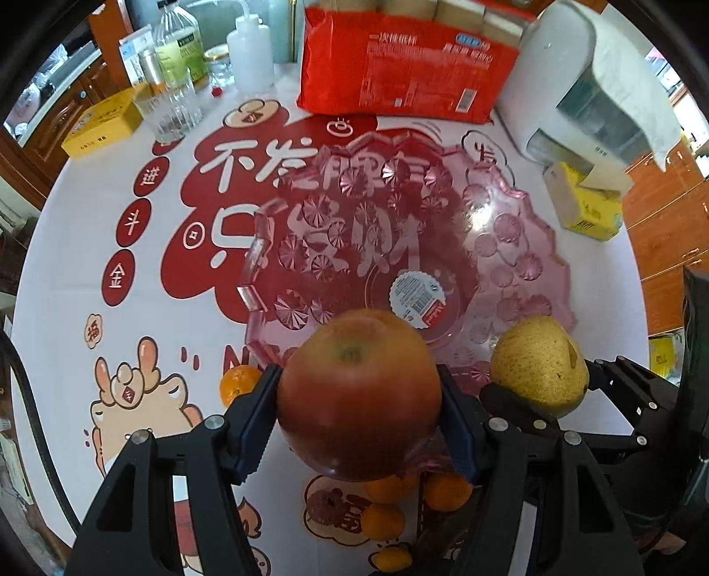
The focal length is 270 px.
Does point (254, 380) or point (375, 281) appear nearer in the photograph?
point (254, 380)

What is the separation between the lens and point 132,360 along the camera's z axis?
19.9 centimetres

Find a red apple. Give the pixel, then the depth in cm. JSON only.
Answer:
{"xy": [359, 395], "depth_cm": 7.6}

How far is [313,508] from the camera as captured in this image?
7.44 inches

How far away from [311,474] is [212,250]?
226 mm

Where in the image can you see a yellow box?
(585, 208)

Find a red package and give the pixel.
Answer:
(408, 67)

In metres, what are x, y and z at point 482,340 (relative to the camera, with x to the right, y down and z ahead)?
(0.122, 0.037, 0.234)

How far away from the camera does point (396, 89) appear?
25.5 centimetres

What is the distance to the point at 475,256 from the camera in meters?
0.257

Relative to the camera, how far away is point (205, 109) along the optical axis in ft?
0.921

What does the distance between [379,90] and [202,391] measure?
374mm

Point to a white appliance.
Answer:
(576, 84)

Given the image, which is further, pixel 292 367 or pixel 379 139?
pixel 379 139

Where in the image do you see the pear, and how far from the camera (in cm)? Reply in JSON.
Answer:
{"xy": [539, 368], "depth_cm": 11.6}

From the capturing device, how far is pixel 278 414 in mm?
91

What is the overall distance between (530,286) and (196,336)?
31.2cm

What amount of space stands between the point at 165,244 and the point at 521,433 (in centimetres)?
31.3

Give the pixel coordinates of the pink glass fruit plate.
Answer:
[510, 231]

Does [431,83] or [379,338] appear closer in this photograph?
[379,338]

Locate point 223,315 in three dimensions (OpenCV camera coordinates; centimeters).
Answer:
(-11.5, 1.3, 22.3)

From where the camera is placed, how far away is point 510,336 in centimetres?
13.9

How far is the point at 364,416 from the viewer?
0.075 meters
